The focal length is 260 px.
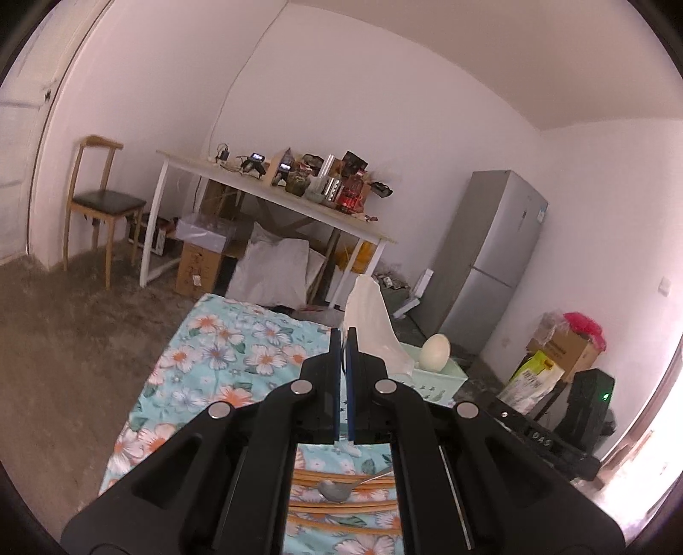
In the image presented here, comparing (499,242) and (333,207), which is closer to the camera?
(333,207)

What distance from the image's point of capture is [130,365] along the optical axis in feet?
2.261

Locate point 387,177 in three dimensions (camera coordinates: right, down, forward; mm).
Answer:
(394, -832, 2196)

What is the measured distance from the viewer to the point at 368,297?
0.473 feet

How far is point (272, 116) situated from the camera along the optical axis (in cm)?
207.6

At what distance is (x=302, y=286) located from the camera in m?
1.709

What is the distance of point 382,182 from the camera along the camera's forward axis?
2.199m

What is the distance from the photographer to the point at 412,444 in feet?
0.175

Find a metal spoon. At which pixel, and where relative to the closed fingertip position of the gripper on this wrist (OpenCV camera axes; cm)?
(337, 491), offset (-0.6, 22.1, 9.5)

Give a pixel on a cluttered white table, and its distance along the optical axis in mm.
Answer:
[273, 192], 1051 mm

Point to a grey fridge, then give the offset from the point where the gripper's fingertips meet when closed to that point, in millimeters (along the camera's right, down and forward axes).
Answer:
[487,256], offset (1181, -157, 1794)

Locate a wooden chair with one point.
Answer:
(103, 201)

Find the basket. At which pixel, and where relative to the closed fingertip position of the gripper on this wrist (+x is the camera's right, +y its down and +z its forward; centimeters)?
[431,380], offset (12.2, 11.4, 19.3)

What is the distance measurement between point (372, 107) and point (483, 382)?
8.542 feet

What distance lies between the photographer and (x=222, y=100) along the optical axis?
196.7cm

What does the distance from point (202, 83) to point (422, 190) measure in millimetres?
2236

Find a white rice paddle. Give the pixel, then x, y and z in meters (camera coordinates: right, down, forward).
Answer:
(369, 318), at (0.015, 0.026, 0.142)

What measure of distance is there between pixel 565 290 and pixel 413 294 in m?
1.440

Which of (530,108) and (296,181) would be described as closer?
(296,181)

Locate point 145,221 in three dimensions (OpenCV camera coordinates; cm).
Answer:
(-141.7, -36.1, 146.9)

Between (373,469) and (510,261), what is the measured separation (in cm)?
222.9

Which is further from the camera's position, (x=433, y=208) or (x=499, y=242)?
(x=433, y=208)

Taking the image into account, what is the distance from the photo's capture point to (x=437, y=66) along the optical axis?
2.016 metres
